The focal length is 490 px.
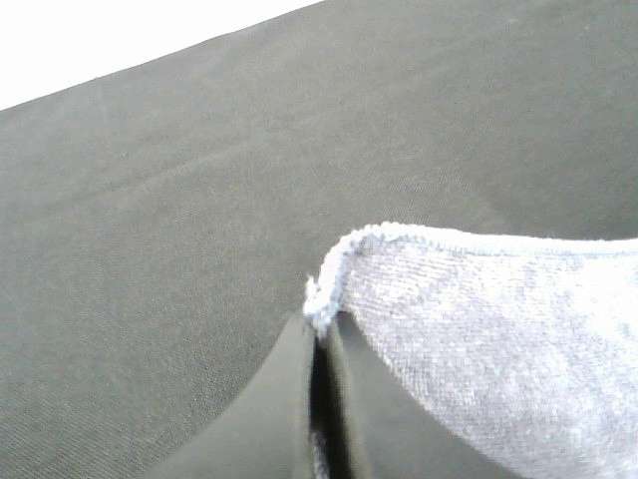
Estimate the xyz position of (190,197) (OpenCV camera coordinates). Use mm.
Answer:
(-82, -13, 322)

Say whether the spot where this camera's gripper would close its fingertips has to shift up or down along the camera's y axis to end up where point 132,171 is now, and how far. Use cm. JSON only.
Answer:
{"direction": "up", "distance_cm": 6.5}

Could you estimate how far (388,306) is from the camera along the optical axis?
15.2 cm

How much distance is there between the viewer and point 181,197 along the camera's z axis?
323 mm

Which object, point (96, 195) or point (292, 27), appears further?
point (292, 27)

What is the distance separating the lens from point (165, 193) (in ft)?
1.078

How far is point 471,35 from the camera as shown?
0.401m

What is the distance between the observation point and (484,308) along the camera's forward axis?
0.162 m

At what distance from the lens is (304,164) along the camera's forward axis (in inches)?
12.79

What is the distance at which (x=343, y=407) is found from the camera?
8.0 centimetres

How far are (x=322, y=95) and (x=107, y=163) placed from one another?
6.62 inches

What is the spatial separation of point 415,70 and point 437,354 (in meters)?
0.277

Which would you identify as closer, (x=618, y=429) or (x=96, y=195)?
(x=618, y=429)

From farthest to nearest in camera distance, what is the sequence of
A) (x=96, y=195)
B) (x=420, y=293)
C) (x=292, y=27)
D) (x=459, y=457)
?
1. (x=292, y=27)
2. (x=96, y=195)
3. (x=420, y=293)
4. (x=459, y=457)

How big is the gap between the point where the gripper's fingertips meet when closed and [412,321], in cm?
4.5

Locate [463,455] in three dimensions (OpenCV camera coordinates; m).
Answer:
(0.019, 0.031, 0.064)

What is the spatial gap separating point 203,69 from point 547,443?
390mm

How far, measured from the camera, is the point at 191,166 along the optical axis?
0.344 m

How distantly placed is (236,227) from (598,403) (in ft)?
0.663

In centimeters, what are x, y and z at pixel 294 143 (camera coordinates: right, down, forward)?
(-1.6, -5.2, 34.1)

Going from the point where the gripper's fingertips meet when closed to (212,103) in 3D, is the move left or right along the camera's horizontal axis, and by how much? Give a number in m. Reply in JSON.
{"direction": "left", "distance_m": 0.084}

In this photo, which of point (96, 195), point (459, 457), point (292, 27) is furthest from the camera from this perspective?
point (292, 27)

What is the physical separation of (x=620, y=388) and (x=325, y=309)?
115mm

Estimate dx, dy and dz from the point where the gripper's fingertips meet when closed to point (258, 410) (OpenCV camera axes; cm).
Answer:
(-0.9, -0.2, -4.5)

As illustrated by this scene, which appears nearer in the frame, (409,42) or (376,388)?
(376,388)

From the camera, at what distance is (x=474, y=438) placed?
15.7cm
